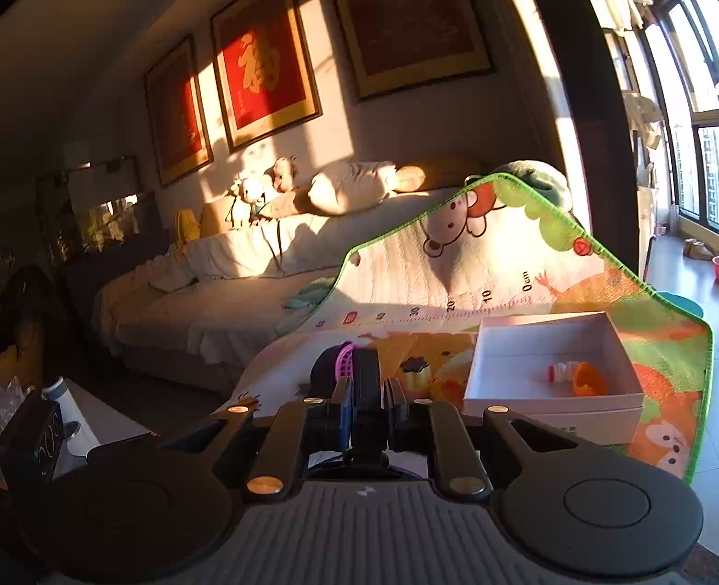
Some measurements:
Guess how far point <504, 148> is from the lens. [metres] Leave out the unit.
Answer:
1.31
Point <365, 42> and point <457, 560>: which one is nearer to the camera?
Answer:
point <457, 560>
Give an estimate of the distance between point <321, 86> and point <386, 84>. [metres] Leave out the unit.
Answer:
0.38
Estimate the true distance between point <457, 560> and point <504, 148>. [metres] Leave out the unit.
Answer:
1.57
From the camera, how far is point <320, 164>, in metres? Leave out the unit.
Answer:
1.78
